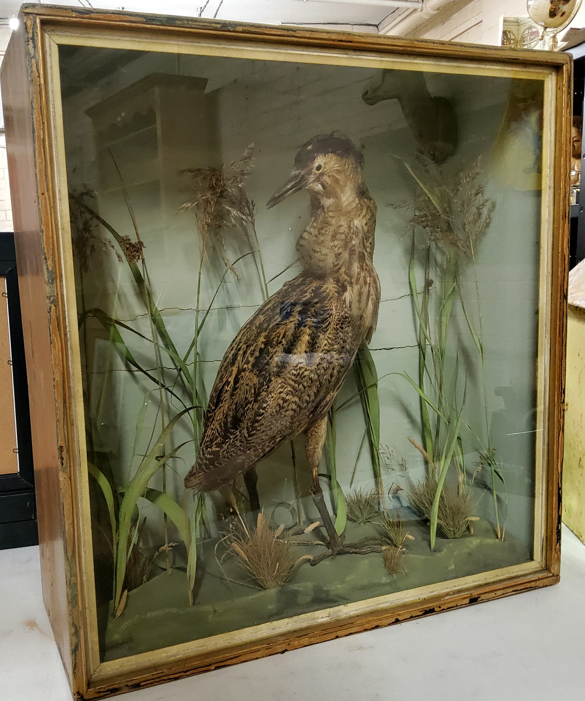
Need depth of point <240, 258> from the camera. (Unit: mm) Close to 1098 millimeters.
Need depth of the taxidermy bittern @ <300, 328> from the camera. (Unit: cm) That's 110.9 centimeters.
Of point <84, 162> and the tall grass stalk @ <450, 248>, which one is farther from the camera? It's the tall grass stalk @ <450, 248>.
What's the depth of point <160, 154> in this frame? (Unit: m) About 1.034 meters.
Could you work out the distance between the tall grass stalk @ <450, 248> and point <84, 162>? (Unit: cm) roughly 52.5 centimeters
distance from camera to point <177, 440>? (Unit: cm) Close to 109.6 centimeters.
